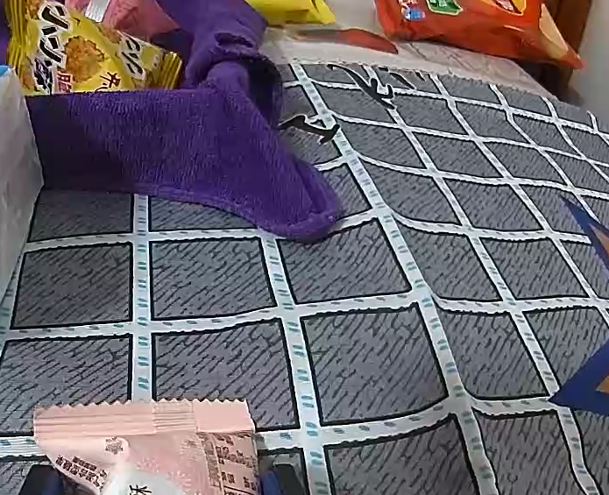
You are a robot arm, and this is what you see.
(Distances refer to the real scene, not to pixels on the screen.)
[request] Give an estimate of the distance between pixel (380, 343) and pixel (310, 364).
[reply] 0.9 inches.
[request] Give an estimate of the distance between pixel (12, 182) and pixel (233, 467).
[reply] 4.5 inches.
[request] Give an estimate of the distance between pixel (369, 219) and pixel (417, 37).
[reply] 11.3 inches.
